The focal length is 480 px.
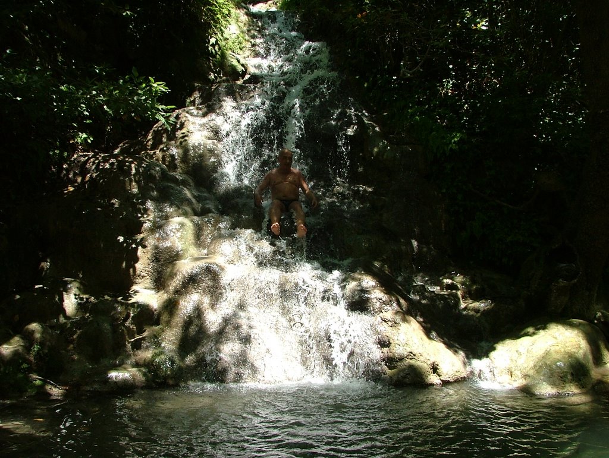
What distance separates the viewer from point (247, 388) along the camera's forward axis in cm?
521

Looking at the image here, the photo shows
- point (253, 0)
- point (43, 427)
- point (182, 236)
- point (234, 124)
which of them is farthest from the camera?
point (253, 0)

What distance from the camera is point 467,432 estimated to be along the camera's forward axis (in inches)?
163

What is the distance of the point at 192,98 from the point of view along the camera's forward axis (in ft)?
33.2

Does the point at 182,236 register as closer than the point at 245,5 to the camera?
Yes

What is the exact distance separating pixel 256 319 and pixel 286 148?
4439 millimetres

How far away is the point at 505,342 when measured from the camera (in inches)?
243

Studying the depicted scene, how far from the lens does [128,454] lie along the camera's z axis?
3.68m

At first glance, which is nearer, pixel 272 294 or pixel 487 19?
pixel 272 294

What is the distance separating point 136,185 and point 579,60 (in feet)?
27.4

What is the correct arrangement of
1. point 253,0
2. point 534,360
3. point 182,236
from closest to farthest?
point 534,360 → point 182,236 → point 253,0

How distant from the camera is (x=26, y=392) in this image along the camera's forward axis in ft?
16.3

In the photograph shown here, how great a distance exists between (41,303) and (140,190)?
2157 millimetres

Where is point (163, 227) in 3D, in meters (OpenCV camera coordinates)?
(-2.04, -0.02, 6.88)

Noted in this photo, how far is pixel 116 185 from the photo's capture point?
7.12 m

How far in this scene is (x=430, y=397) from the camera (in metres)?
5.02

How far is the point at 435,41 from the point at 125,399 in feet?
26.6

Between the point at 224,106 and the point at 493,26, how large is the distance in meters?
5.62

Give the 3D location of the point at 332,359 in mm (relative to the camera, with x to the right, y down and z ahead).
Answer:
(336, 1581, 5766)

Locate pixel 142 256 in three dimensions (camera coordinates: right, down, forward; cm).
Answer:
(-226, 39, 661)

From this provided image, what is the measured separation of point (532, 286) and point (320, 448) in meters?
4.59

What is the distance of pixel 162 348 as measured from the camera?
5.64 metres
